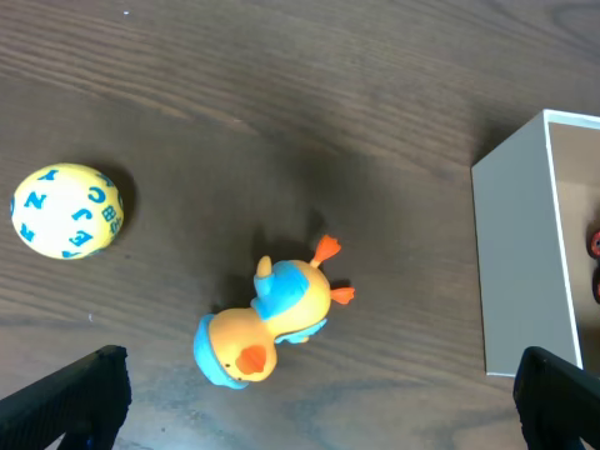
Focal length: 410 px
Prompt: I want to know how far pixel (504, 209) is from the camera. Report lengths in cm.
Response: The depth is 31.3 cm.

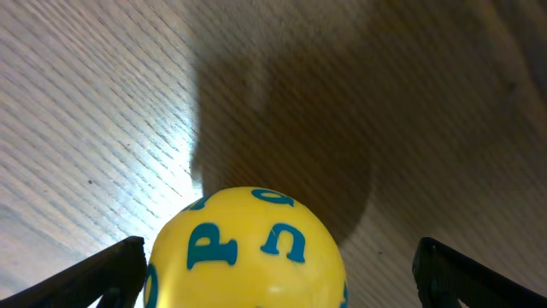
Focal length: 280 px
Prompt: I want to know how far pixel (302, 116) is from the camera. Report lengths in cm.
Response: The depth is 10.9 cm.

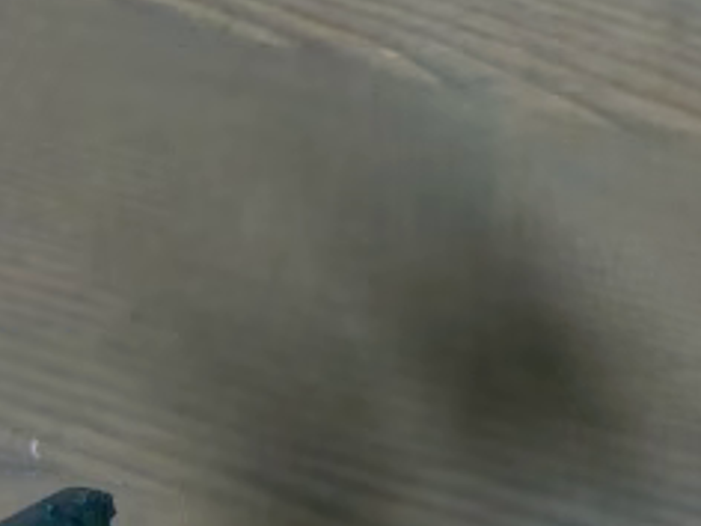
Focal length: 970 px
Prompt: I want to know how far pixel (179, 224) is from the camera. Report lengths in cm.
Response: The depth is 35.9 cm.

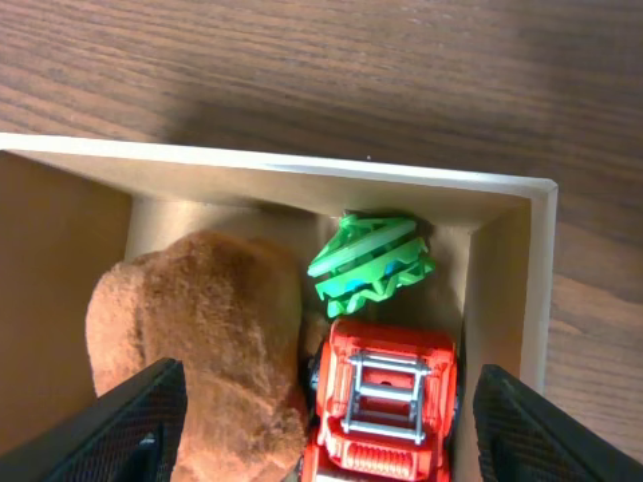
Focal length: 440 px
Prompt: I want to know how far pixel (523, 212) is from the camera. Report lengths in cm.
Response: The depth is 12.7 cm.

